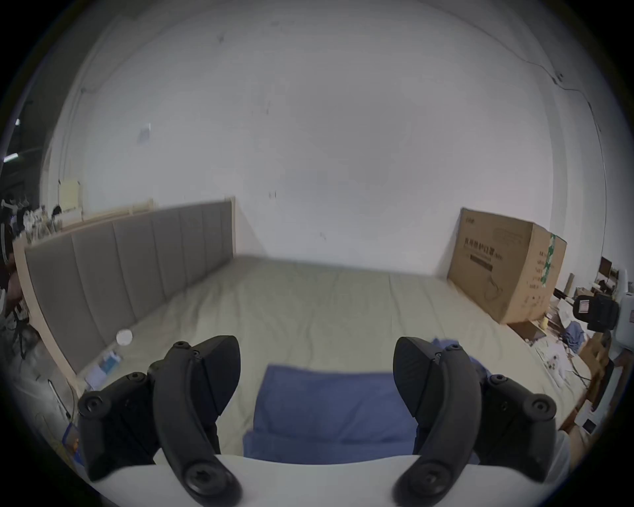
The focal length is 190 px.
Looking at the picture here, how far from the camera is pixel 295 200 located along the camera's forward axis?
1106 millimetres

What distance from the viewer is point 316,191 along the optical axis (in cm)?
108.0

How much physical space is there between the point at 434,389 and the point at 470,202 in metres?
1.438

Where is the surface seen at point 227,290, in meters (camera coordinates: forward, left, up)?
(0.746, 0.389, -0.156)

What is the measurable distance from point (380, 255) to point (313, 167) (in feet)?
2.257

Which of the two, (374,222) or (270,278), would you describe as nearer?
(270,278)

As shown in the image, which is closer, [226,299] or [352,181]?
[226,299]

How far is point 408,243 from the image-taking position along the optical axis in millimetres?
1117

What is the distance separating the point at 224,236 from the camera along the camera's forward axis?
40.47 inches

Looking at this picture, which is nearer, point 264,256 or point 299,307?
point 299,307

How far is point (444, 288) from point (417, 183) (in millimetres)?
660

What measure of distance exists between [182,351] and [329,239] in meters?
1.113

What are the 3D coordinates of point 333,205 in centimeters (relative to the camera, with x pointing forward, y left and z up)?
(109.6, -9.5, 29.1)

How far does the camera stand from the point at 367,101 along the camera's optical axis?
87.4cm

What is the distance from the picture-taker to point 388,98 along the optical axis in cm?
85.0

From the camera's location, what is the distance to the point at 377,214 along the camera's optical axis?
1087 mm

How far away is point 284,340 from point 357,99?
1304mm

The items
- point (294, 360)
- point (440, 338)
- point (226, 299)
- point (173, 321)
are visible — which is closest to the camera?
point (294, 360)

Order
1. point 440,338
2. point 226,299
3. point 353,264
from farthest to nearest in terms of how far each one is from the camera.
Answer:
point 353,264, point 226,299, point 440,338

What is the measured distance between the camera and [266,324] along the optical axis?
0.575 m

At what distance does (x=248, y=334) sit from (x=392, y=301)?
0.607 meters

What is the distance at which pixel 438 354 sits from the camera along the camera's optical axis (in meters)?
0.065

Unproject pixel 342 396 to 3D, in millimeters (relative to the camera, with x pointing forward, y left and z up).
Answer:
(341, -56, -321)
